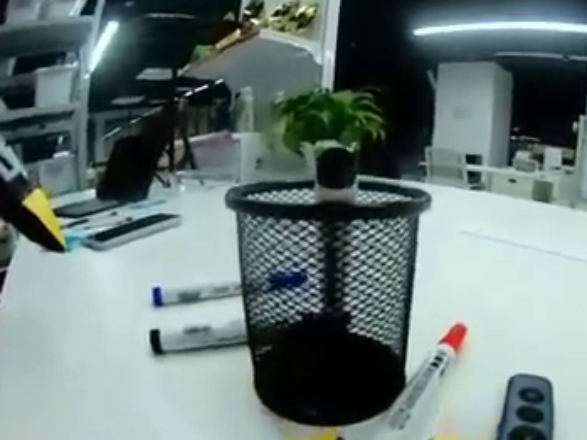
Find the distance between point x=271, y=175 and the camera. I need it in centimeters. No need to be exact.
123 centimeters.
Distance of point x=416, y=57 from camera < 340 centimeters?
No.
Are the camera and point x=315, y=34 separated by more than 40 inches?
Yes.
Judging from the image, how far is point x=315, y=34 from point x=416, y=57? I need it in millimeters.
4658 millimeters.
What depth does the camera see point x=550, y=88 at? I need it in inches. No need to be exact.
170 inches.
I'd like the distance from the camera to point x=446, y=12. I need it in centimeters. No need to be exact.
346 centimeters.
